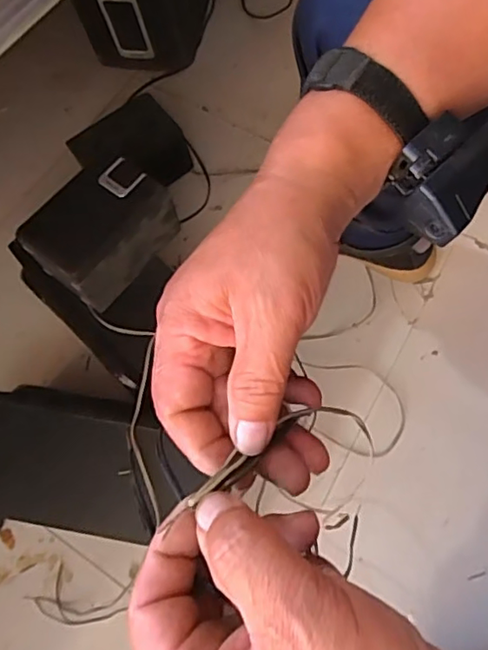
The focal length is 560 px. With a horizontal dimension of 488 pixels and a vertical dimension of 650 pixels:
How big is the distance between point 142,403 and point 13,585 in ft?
0.852

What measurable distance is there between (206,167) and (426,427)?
0.491 meters

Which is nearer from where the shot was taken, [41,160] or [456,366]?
[456,366]

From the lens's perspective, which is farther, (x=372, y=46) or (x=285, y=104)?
(x=285, y=104)

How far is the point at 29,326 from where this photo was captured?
77.2 centimetres

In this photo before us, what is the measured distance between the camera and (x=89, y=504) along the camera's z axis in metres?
0.608

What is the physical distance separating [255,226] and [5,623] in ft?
2.066

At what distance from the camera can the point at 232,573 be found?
7.94 inches

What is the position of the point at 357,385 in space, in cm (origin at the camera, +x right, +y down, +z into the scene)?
(14.7, 7.2, 72.5)

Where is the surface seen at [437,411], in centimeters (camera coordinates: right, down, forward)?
(24.6, 10.4, 71.5)

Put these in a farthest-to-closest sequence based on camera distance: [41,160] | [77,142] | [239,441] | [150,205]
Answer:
[41,160] → [77,142] → [150,205] → [239,441]

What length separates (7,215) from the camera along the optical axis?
855mm

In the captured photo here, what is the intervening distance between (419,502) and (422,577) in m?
0.076

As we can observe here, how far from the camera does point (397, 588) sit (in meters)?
0.667

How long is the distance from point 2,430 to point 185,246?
1.075ft

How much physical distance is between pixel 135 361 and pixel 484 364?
44.3 centimetres

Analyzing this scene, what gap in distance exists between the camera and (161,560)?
0.750 feet

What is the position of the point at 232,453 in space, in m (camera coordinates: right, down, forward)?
(-0.004, 0.052, 0.249)

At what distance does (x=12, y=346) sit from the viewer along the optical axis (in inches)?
30.20

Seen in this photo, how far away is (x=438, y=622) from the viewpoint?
652 mm

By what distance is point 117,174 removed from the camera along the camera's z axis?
1.984ft

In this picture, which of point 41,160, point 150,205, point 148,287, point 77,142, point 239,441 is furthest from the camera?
point 41,160
